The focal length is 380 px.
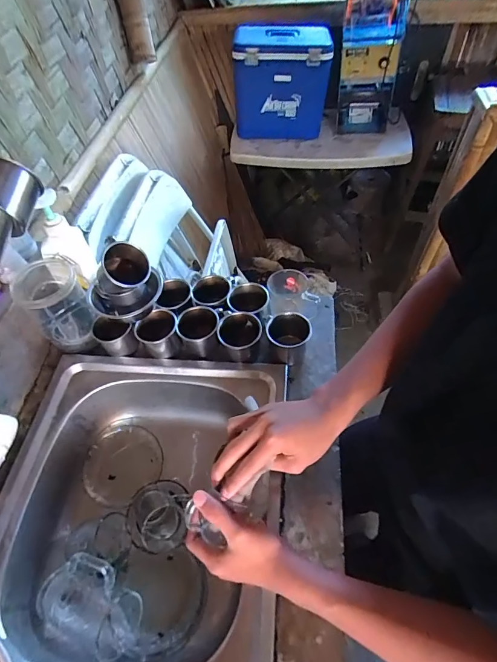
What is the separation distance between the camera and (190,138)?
1491mm

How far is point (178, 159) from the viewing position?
1424mm

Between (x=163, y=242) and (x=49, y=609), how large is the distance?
2.647 ft

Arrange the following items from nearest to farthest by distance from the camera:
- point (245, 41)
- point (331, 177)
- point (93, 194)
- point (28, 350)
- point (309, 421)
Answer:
1. point (309, 421)
2. point (28, 350)
3. point (93, 194)
4. point (245, 41)
5. point (331, 177)

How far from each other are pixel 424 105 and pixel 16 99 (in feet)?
5.706

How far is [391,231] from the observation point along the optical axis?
2010 mm

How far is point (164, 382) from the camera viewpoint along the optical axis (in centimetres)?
65.6

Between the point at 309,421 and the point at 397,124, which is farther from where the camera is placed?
the point at 397,124

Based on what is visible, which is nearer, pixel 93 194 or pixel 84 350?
pixel 84 350

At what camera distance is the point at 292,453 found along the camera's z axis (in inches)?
17.14

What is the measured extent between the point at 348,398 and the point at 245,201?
5.098ft

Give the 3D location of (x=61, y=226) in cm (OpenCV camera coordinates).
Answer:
(-30.1, -16.9, 60.6)

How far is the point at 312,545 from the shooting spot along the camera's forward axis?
48.1 centimetres

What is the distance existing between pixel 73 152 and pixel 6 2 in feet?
0.894

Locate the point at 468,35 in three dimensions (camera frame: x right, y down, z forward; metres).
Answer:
(1.126, -1.513, 1.927)

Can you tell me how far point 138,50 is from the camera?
1.135 meters

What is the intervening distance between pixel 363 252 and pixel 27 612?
1.934 meters

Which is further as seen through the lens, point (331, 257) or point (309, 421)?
point (331, 257)

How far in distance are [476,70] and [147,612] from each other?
2.696 metres

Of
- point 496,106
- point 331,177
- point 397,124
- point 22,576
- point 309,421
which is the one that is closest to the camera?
point 309,421

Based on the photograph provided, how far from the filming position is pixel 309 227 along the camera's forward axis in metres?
2.070

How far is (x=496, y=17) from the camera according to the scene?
61.56 inches

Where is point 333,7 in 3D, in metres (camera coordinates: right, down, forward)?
(0.346, -1.319, 1.533)
